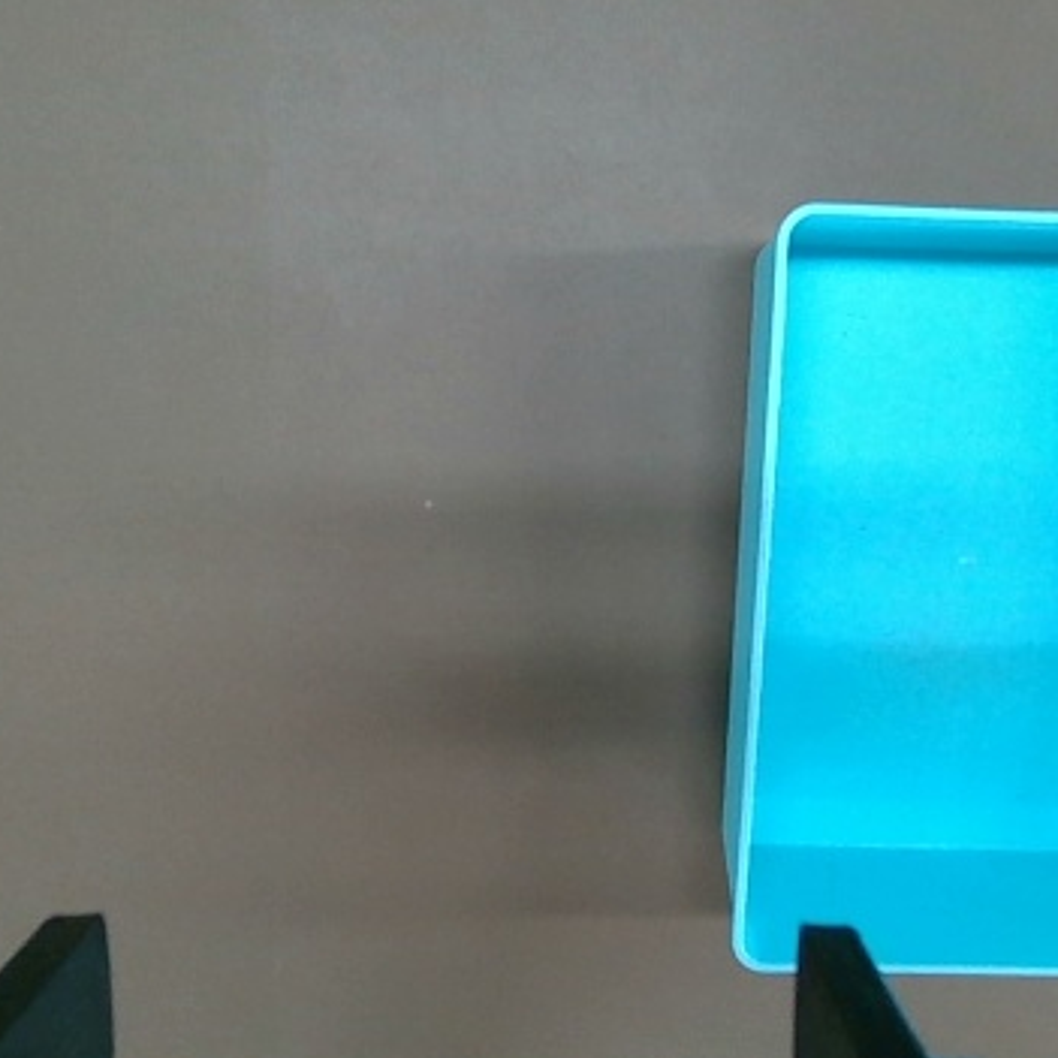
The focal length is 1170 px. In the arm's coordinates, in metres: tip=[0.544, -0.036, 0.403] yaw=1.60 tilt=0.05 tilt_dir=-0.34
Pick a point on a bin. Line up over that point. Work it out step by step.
Bin: at (761, 583)
Going straight down, the gripper lands at: (526, 513)
Gap right in the picture ≈ 0.097 m
Gap up in the picture ≈ -0.015 m
Picture right, in the arm's axes = (cos(yaw), sin(yaw)) = (cos(1.60), sin(1.60)) = (-0.029, 1.000)
Picture up, in the arm's axes = (-sin(yaw), cos(yaw)) = (-1.000, -0.029)
Move = gap right · picture right + gap up · picture up = 0.097 · (-0.029, 1.000) + (-0.015) · (-1.000, -0.029) = (0.012, 0.097) m
New position = tip + move = (0.544, -0.036) + (0.012, 0.097) = (0.556, 0.061) m
Length of the move = √(0.012² + 0.097²) = 0.098 m
Already lined up (within 0.02 m)? 0.098 ≥ 0.02, so no
